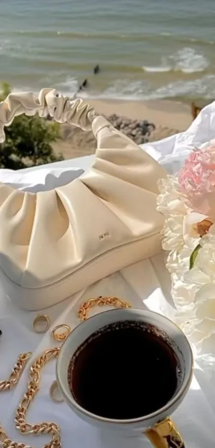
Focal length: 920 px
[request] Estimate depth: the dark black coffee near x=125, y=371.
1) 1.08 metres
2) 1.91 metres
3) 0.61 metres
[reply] 3
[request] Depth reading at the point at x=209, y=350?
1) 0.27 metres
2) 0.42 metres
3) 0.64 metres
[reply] 3
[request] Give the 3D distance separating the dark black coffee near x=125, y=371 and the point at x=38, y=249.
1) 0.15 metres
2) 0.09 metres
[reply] 1
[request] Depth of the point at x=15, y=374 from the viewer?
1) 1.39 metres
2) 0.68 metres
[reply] 2
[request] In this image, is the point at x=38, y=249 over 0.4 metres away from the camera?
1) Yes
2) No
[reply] 1
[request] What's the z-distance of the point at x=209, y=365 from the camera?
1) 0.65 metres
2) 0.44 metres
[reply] 1
